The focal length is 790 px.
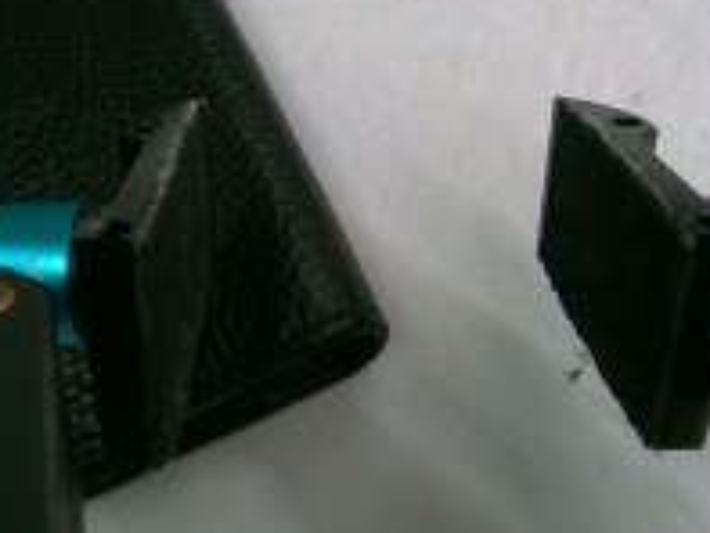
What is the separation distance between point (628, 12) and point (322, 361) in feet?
0.272

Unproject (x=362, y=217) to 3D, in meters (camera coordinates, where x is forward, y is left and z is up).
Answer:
(0.127, -0.001, 0.008)

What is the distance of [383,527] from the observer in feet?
0.350

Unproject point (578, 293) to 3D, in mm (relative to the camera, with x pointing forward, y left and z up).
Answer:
(97, -27, -3)

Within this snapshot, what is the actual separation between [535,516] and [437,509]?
12 mm

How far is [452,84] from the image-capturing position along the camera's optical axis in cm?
13.6

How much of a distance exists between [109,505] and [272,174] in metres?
0.053

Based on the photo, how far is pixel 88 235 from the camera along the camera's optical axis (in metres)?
0.068

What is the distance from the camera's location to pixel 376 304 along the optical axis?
11.4 centimetres

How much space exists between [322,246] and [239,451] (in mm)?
33

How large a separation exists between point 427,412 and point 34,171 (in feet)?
0.220

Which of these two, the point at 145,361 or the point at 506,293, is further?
the point at 506,293

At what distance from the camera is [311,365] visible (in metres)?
0.110

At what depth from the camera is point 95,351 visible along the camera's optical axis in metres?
0.071

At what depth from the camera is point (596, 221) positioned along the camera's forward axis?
0.091m

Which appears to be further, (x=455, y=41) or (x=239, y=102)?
(x=455, y=41)

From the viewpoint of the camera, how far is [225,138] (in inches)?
4.31

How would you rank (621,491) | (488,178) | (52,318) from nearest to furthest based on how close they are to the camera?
(52,318)
(621,491)
(488,178)

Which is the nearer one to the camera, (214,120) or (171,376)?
(171,376)

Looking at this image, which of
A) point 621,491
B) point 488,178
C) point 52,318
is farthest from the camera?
point 488,178

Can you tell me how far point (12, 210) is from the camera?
7.8cm

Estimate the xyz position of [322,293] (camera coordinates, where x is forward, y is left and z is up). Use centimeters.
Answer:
(10.9, 0.5, -0.4)

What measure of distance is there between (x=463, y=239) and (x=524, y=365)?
0.071 feet
